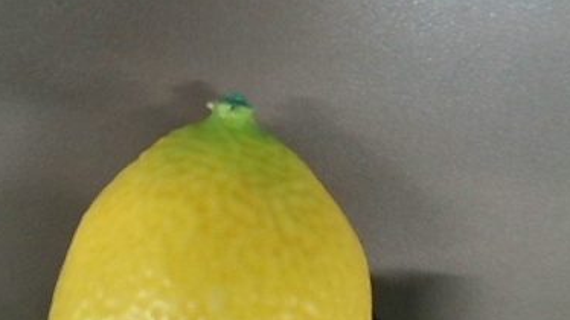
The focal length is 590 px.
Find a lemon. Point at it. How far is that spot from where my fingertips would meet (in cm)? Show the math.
Where the fingertips would meet: pixel (225, 299), depth ≈ 16.4 cm
Lemon: pixel (211, 317), depth ≈ 8.3 cm
Forward = object depth - fingertip depth = 8.3 - 16.4 = -8.1 cm
Right of the fingertips ≈ 0.3 cm
Down from the fingertips ≈ -2.7 cm
Straight-line distance = √(forward² + right² + down²) = √((-8.1)² + 0.3² + (-2.7)²) = 8.5 cm
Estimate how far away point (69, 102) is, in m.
0.131
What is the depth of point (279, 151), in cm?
11.0
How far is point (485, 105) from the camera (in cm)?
13.1
